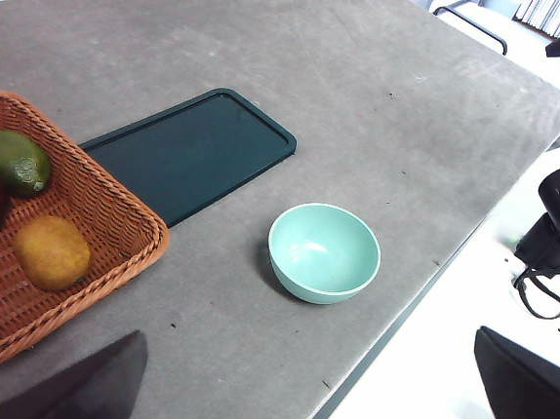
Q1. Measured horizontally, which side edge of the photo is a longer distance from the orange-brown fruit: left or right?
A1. right

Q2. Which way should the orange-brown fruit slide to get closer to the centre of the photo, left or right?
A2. right

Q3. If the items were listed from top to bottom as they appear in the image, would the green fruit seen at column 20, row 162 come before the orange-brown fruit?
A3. yes

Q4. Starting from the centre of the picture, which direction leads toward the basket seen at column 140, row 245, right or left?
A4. left

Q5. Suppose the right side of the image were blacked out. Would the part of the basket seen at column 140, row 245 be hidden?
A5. no

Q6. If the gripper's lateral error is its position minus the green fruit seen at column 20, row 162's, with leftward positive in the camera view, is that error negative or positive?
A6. negative

